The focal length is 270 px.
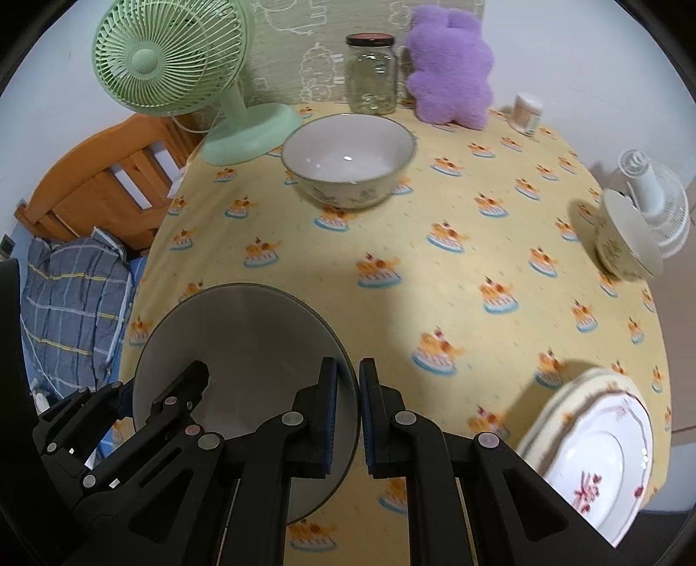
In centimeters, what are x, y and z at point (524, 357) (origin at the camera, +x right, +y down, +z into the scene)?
(15.5, 5.1, 19.1)

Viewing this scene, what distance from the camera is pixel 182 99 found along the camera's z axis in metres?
0.20

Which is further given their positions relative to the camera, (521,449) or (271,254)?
(271,254)

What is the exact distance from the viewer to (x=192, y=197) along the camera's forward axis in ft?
0.99

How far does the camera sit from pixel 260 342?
0.489ft

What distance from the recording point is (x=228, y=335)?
147 mm

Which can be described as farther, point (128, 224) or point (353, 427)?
point (128, 224)

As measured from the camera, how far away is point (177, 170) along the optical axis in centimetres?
48.0

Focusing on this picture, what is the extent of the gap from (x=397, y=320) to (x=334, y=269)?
72mm

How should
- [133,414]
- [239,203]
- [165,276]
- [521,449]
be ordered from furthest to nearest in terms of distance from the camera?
[239,203] > [165,276] > [521,449] > [133,414]

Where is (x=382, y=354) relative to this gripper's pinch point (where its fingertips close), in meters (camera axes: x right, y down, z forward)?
(0.028, 0.007, 0.076)

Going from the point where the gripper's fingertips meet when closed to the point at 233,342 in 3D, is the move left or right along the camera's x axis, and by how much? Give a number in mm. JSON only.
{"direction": "left", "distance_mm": 68}

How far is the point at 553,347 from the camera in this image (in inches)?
7.52

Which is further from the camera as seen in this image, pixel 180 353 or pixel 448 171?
pixel 448 171

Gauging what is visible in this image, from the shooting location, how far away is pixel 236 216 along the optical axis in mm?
277

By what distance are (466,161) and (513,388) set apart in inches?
11.02

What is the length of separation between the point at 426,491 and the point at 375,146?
28.9 centimetres

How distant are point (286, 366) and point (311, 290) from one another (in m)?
0.10

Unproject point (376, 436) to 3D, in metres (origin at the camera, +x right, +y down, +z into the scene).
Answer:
(0.009, 0.041, 0.073)

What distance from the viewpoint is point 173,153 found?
1.383 feet

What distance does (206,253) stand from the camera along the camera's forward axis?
0.26m

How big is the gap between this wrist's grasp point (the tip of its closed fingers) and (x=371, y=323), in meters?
0.09

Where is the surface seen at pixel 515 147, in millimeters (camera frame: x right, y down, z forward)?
(271, -240, 314)

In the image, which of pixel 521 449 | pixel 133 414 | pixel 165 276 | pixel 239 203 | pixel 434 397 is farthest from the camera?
pixel 239 203

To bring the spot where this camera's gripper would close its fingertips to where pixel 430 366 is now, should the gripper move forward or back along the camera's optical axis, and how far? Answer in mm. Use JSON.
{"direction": "forward", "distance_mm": 69}

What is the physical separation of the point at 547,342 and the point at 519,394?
59 millimetres

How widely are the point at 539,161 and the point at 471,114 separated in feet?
0.43
